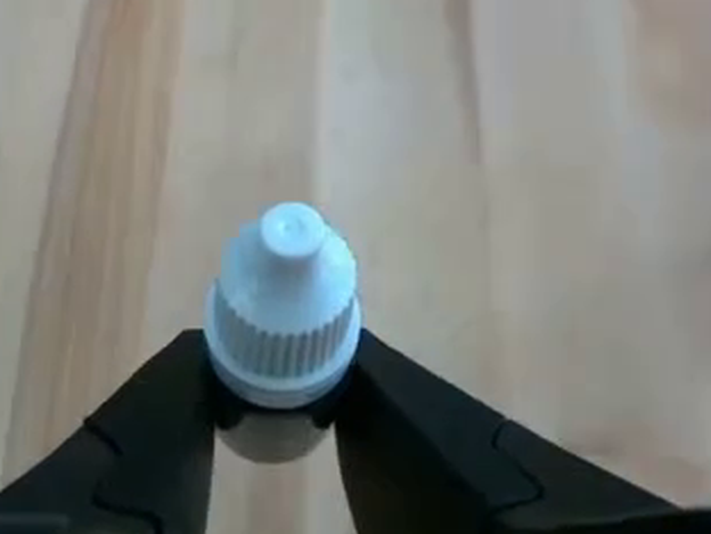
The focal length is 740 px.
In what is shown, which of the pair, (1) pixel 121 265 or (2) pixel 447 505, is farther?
(1) pixel 121 265

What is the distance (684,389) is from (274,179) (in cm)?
11.4

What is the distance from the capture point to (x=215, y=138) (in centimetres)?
21.4

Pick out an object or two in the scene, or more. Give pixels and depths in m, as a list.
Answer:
- white ribbed cap (288, 302): 0.079 m

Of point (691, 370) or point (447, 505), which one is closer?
point (447, 505)

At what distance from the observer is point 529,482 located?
0.068 meters

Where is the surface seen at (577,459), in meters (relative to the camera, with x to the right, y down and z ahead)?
(0.020, 0.017, 0.073)

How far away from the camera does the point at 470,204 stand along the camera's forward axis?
0.210 m

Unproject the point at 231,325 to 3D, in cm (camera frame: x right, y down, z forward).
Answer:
(-1.4, 0.7, 8.3)

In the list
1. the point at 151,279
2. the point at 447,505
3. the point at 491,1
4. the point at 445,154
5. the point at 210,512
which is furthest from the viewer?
the point at 491,1

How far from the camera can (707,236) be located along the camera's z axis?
0.689ft

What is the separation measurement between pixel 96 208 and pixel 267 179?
49 mm

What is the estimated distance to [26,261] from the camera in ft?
0.633

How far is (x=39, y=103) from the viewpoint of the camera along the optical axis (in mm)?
215

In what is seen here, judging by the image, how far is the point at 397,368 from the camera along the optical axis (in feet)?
0.305

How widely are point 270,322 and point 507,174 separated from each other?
0.481ft

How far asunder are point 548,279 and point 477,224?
23mm

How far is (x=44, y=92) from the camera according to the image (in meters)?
0.217
